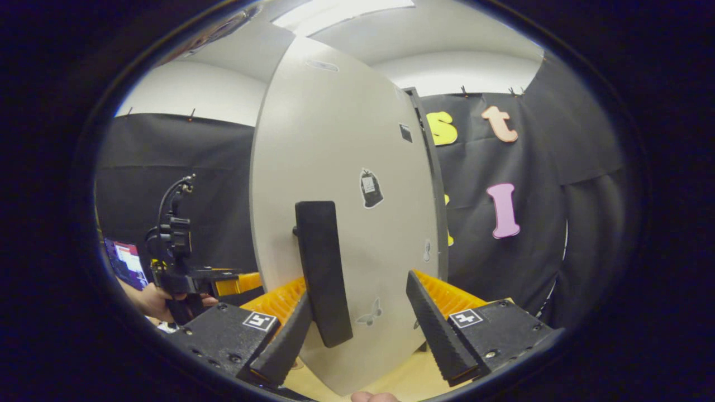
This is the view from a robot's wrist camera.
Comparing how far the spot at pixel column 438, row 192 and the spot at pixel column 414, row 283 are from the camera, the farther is the spot at pixel column 438, row 192.
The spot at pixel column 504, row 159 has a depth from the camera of 24.5 inches.
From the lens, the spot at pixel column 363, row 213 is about 7.6 inches away.
